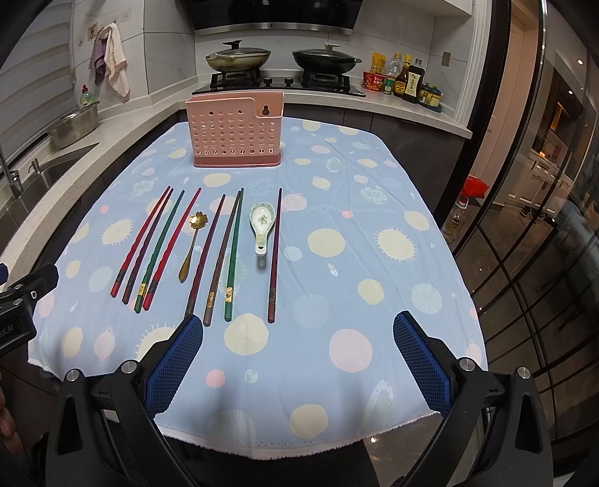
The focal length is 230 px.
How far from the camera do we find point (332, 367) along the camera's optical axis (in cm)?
20.3

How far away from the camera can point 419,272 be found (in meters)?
0.295

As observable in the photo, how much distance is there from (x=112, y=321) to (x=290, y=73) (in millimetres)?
1437

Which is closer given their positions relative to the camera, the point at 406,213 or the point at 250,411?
the point at 250,411

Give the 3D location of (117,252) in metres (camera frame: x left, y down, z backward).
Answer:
(0.272, 0.011, -0.275)

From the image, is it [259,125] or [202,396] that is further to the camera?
[259,125]

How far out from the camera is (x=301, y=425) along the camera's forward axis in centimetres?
16.1

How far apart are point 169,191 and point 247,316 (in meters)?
0.290

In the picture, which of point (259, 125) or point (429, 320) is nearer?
point (429, 320)

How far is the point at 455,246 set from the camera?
54.57 inches

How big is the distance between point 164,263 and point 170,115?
731 mm

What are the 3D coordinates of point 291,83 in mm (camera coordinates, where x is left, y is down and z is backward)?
(36, -692, -851)

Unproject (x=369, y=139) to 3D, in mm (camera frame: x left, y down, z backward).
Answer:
(-199, -297, -610)

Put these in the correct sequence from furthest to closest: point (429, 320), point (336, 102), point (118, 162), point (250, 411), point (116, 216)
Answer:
point (336, 102), point (118, 162), point (116, 216), point (429, 320), point (250, 411)

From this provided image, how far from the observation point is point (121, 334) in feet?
0.642

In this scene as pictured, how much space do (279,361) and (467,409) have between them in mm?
187

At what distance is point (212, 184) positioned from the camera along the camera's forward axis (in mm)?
396

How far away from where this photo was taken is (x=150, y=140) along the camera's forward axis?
0.607 meters

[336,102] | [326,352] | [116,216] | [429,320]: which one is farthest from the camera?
[336,102]

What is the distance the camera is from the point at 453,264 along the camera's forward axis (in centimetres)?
31.3

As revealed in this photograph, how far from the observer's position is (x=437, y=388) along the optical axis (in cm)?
6.2

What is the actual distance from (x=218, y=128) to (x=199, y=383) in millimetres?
408

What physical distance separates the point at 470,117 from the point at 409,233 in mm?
1011
